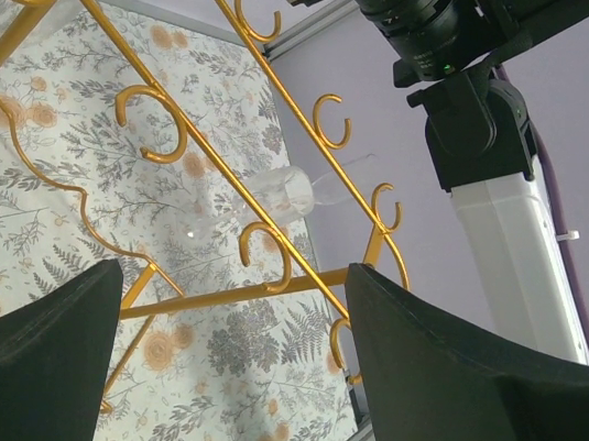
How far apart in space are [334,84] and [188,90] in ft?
1.012

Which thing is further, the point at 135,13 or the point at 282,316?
the point at 282,316

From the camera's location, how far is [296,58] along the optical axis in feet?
3.064

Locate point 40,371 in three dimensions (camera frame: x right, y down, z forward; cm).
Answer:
(-4.8, 2.8, 8.5)

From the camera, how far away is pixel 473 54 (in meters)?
0.333

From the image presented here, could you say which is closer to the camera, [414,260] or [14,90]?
[14,90]

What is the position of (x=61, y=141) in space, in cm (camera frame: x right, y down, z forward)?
(-26.5, -9.0, 50.8)

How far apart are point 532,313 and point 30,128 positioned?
50.0 centimetres

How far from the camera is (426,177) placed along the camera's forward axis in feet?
2.671

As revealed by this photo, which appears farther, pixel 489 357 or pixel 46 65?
pixel 46 65

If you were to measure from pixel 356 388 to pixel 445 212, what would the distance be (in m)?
0.358

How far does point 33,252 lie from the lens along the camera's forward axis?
452 mm

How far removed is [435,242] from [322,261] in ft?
0.655

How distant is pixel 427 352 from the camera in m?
0.089

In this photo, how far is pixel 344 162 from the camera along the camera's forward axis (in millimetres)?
899

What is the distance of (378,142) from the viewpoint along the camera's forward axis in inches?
33.73

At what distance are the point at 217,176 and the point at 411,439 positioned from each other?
2.072 feet

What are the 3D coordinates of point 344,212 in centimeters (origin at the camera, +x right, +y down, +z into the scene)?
(9.0, -1.5, 90.6)

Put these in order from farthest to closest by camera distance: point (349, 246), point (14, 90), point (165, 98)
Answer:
1. point (349, 246)
2. point (14, 90)
3. point (165, 98)

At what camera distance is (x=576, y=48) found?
68.2 cm

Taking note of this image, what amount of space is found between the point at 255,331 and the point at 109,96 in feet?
1.253

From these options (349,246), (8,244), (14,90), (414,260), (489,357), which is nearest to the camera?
(489,357)

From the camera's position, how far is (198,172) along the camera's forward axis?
676 millimetres
